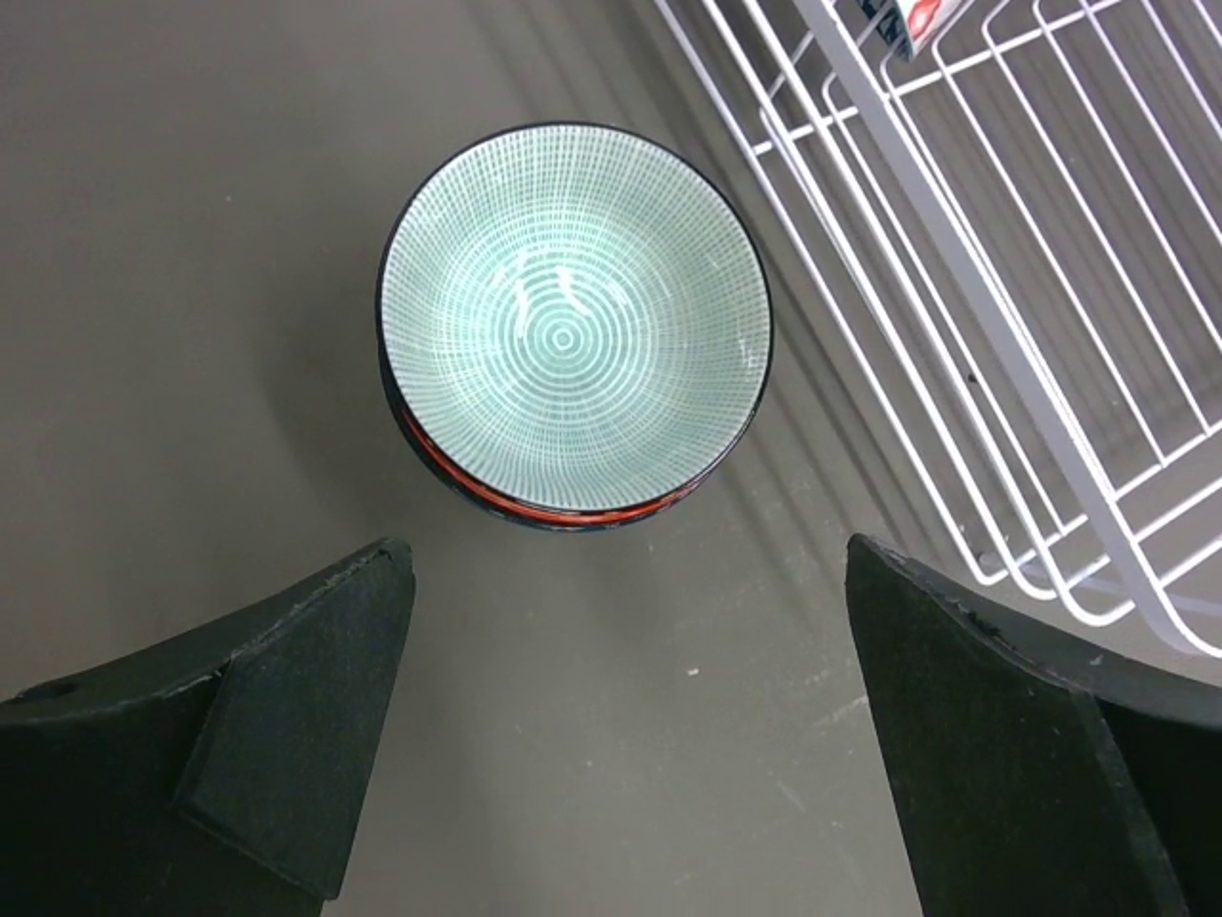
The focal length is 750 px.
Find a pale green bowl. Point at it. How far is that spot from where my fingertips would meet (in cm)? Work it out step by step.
Where the fingertips would meet: pixel (625, 555), depth ≈ 14.9 cm
Pale green bowl: pixel (575, 306), depth ≈ 23.8 cm
Forward = object depth - fingertip depth = 23.8 - 14.9 = 8.9 cm
Right of the fingertips ≈ -1.5 cm
Down from the fingertips ≈ -6.8 cm
Distance = √(forward² + right² + down²) = √(8.9² + (-1.5)² + (-6.8)²) = 11.3 cm
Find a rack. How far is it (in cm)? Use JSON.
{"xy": [995, 201], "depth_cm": 32.4}
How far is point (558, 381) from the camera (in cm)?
23.8
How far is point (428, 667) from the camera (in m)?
0.265
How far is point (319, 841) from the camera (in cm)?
10.6
